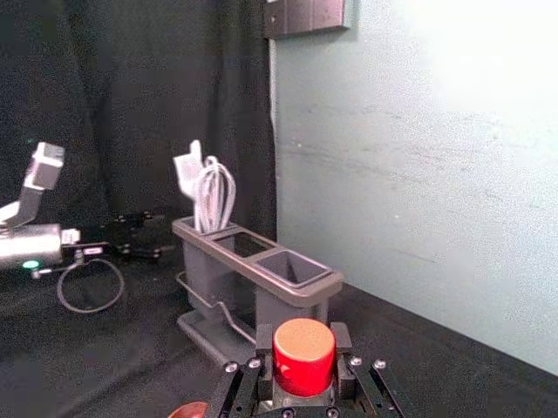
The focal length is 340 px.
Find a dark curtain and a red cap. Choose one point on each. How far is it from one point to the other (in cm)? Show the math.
Dark curtain: pixel (139, 104), depth ≈ 88.0 cm
Red cap: pixel (302, 355), depth ≈ 13.4 cm
Difference in the image plane ≈ 49.3 cm
Depth difference = 88.0 − 13.4 = 74.6 cm
Straight-line distance = √(difference in the image plane² + depth difference²) = √(49.3² + 74.6²) = 89.4 cm
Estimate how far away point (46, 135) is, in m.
0.773
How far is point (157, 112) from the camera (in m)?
0.910
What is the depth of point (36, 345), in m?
0.453
